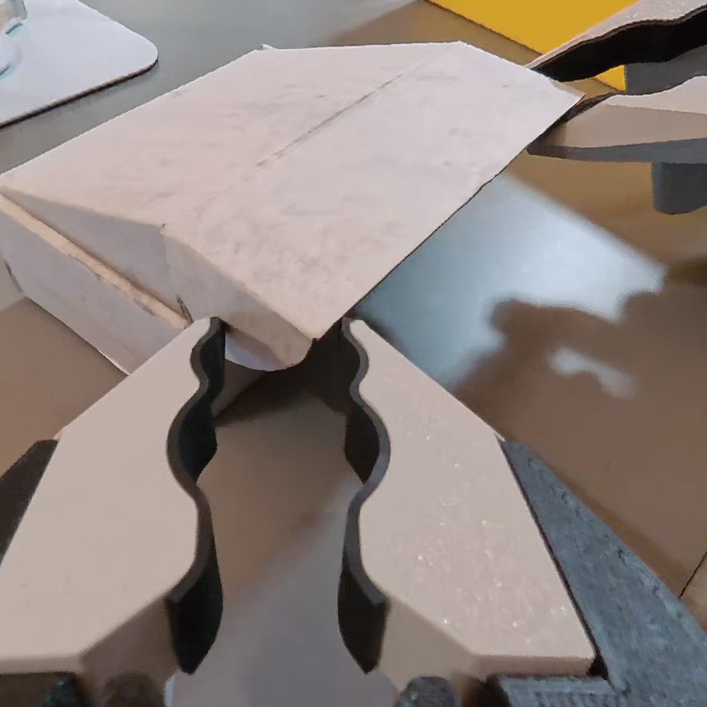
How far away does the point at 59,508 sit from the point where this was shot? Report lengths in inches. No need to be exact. 3 inches
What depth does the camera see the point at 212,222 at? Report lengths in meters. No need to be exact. 0.15 meters
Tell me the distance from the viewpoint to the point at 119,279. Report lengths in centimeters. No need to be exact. 17 centimeters
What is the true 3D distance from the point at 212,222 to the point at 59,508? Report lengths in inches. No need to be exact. 4 inches
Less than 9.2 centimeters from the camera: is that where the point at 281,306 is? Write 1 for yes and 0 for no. 0
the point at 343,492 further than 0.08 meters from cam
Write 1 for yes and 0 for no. 1
